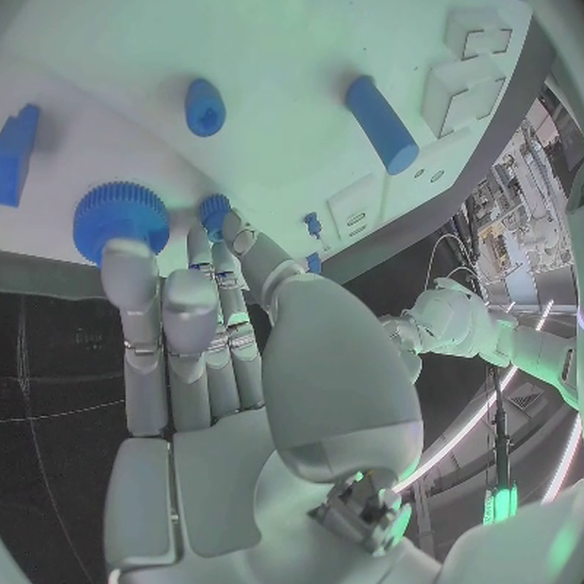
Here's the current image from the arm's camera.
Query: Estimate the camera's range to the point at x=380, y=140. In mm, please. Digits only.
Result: 68
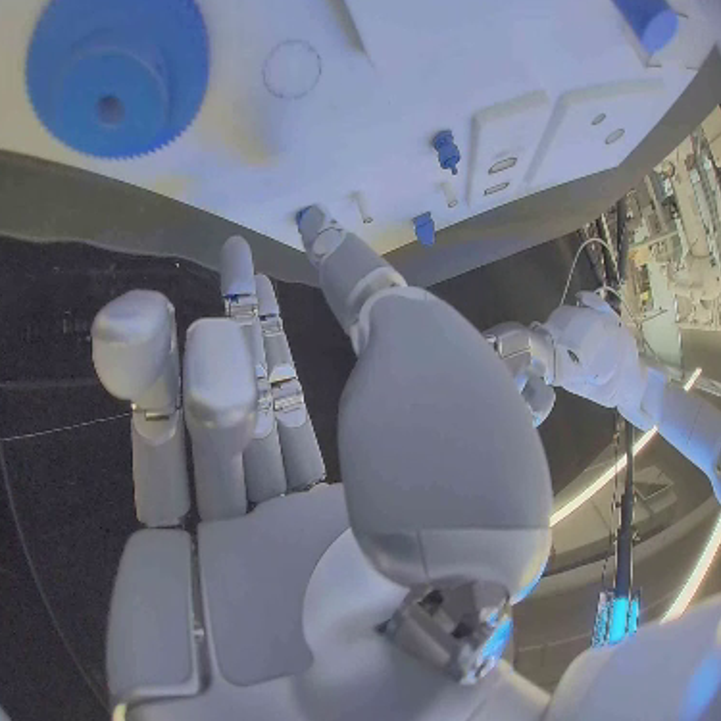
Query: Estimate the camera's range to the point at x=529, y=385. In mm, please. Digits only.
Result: 264
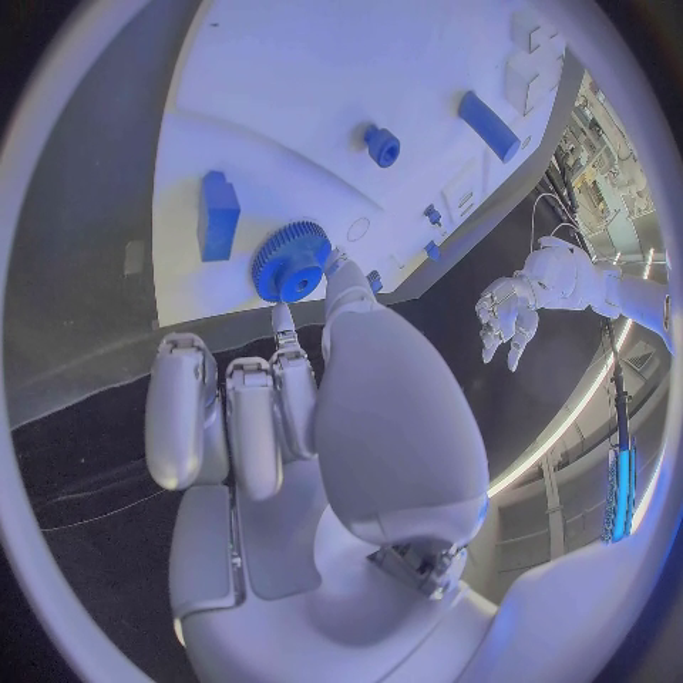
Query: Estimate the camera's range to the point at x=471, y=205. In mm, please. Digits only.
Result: 213
